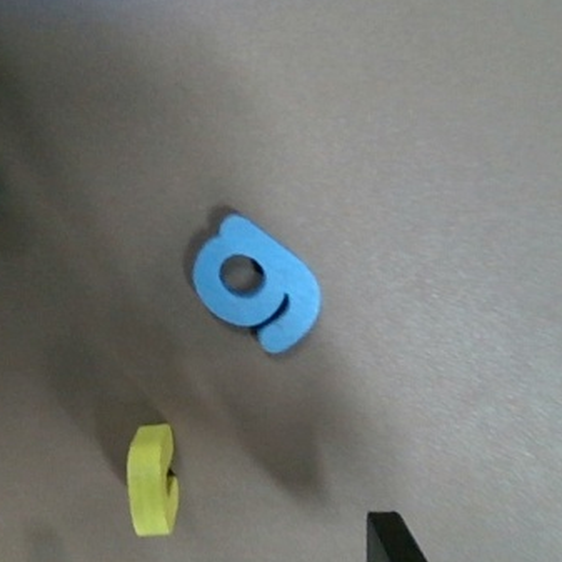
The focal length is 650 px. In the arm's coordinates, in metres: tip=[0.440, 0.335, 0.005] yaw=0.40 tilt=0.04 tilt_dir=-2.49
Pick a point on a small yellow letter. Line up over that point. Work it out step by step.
Small yellow letter: at (152, 479)
Where the gripper would land: (181, 504)
Error right in the image ≈ -0.004 m
Error up in the image ≈ 0.017 m
Image right, in the arm's axes = (cos(yaw), sin(yaw)) = (cos(0.40), sin(0.40)) = (0.921, 0.389)
Image up, in the arm's axes = (-sin(yaw), cos(yaw)) = (-0.389, 0.921)
Move = error right × image right + error up × image up = -0.004 × (0.921, 0.389) + 0.017 × (-0.389, 0.921) = (-0.010, 0.014) m
Target = tip + move = (0.440, 0.335) + (-0.010, 0.014) = (0.430, 0.349) m
Length of the move = √((-0.010)² + 0.014²) = 0.017 m
Lined up before moving (within 0.02 m)? 0.017 < 0.02, so yes
